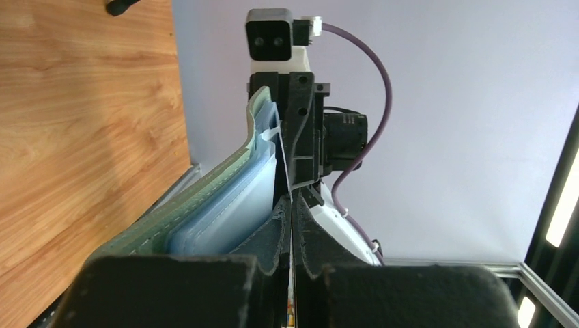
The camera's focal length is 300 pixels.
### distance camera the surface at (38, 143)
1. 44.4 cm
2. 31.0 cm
2

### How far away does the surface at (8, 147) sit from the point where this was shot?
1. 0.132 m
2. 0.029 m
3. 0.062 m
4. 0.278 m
4

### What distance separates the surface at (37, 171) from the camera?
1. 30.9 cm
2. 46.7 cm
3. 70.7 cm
1

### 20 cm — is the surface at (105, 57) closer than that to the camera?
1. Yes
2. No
2

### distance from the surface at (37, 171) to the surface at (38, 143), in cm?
3.0 cm.

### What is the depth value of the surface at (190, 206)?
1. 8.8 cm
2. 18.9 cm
1

